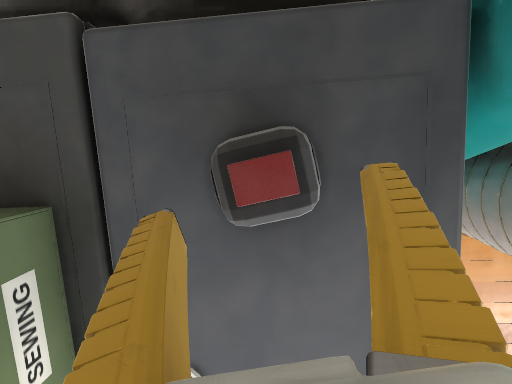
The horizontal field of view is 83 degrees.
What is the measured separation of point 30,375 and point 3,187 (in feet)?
0.555

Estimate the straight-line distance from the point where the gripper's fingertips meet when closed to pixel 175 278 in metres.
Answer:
0.068

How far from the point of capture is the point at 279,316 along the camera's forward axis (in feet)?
0.845

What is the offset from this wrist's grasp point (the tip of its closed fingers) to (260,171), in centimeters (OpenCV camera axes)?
(-0.4, -2.4, 2.5)

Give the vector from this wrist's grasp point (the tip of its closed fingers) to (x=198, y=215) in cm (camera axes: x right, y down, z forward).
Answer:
(-5.7, 1.0, 8.2)

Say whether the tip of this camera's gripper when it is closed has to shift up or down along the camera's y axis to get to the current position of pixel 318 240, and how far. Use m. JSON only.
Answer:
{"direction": "down", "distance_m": 0.031}

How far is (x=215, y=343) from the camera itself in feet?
0.875

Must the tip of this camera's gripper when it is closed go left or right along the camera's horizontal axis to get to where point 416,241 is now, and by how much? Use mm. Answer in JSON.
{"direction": "right", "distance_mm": 40}

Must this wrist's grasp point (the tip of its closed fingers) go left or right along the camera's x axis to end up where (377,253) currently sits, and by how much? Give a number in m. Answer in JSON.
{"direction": "right", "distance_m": 0.030}

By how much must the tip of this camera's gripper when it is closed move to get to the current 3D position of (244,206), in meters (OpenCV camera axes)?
(-0.015, 0.000, 0.031)

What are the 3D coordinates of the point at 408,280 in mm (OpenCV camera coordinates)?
(39, 22, 72)

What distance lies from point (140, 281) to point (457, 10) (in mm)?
275

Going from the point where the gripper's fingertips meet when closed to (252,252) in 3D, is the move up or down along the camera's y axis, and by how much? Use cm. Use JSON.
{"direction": "down", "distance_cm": 4.3}

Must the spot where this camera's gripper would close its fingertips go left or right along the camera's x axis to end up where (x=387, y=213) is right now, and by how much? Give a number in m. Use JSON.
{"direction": "right", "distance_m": 0.041}

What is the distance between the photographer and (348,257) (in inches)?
9.64

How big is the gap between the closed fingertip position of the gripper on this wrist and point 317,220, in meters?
0.088

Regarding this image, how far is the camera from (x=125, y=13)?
33.9cm

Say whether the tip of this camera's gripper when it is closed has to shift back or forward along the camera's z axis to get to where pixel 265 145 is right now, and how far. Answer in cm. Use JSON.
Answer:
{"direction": "forward", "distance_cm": 2.6}

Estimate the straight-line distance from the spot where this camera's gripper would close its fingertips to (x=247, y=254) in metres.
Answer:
0.096

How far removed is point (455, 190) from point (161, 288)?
0.235 m
